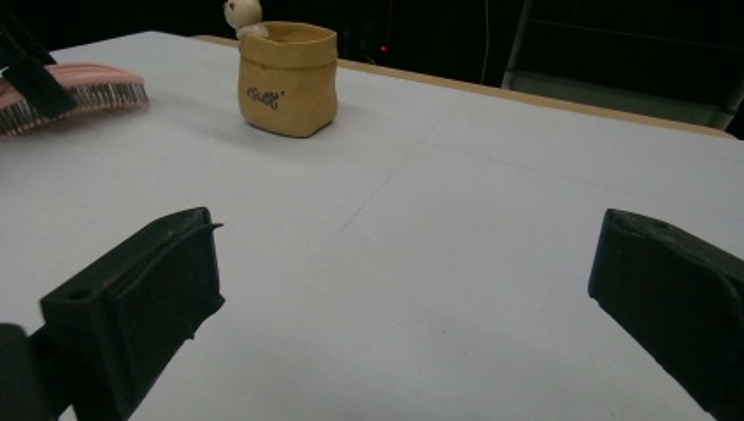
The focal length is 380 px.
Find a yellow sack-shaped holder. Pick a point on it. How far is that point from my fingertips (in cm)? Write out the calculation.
Where the fingertips would meet: pixel (401, 232), depth ≈ 11.2 cm
Yellow sack-shaped holder: pixel (288, 100), depth ≈ 30.1 cm
Ahead = object depth − fingertip depth = 30.1 − 11.2 = 18.9 cm
Right of the fingertips ≈ -7.4 cm
Down from the fingertips ≈ -9.3 cm
Total distance = √(ahead² + right² + down²) = √(18.9² + (-7.4)² + (-9.3)²) = 22.3 cm
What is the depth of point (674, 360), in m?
0.07
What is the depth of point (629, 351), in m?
0.17
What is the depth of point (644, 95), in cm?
144.3
